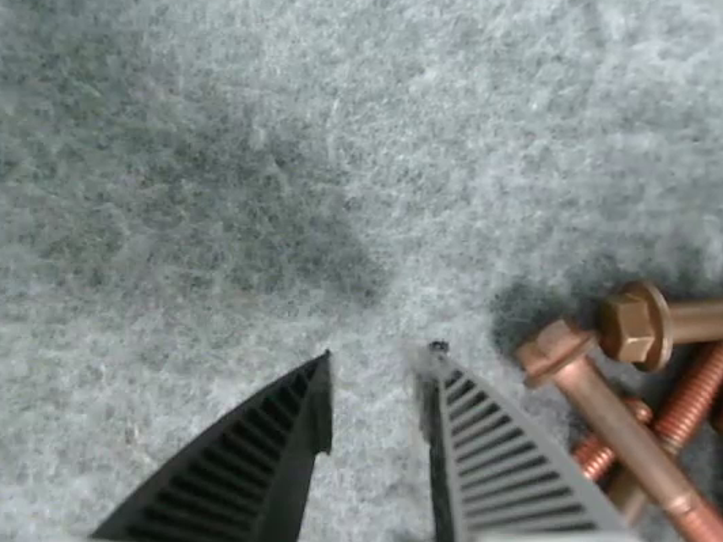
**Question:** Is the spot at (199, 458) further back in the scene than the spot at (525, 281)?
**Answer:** No.

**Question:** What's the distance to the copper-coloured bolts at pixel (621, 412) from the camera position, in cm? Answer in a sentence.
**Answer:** In this image, the depth of the copper-coloured bolts at pixel (621, 412) is roughly 13.6cm.

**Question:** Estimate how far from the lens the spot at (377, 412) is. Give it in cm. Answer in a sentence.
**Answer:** The camera is separated from the spot at (377, 412) by 14.7cm.

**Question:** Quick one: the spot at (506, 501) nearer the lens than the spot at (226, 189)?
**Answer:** Yes.

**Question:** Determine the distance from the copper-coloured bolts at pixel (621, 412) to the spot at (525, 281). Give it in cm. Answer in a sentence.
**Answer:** distance from the copper-coloured bolts at pixel (621, 412) to the spot at (525, 281) is roughly 3.6cm

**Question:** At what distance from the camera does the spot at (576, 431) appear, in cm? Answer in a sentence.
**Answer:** Judging by eye, the spot at (576, 431) is 14.8cm from the camera.

